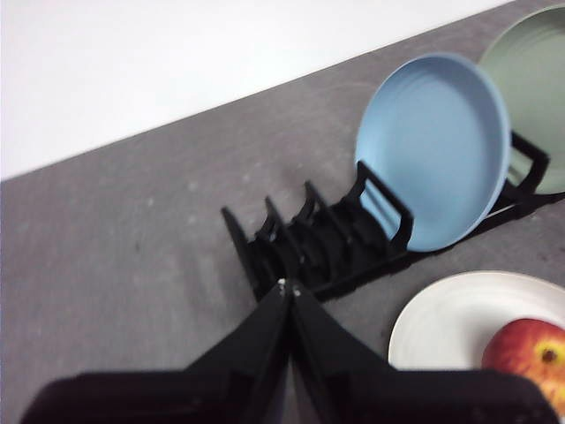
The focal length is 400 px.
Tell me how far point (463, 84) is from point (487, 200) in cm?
11.6

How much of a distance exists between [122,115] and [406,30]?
22.25 inches

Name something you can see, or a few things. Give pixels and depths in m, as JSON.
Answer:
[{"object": "plate", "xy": [450, 319], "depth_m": 0.385}, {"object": "rack", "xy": [309, 248], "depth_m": 0.456}, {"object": "apple", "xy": [530, 352], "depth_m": 0.312}]

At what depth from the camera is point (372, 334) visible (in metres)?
0.397

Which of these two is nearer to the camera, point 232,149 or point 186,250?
point 186,250

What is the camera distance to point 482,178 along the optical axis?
367 millimetres

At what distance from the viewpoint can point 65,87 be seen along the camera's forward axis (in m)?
0.642

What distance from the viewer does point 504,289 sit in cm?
39.8

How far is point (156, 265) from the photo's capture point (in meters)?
0.503

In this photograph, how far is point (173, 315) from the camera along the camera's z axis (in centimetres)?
44.7

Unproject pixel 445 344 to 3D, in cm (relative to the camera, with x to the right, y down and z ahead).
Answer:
(14.3, 12.1, 36.9)

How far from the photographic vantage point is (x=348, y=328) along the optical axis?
40.4 centimetres

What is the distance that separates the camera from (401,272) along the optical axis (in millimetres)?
441

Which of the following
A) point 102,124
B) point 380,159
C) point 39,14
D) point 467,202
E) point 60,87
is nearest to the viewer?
point 467,202

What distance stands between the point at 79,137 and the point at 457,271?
2.090ft

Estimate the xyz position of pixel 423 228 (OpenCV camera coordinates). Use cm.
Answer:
(14.3, 1.7, 42.8)

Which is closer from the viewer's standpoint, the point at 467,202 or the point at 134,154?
the point at 467,202

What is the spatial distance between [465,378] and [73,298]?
1.719 ft
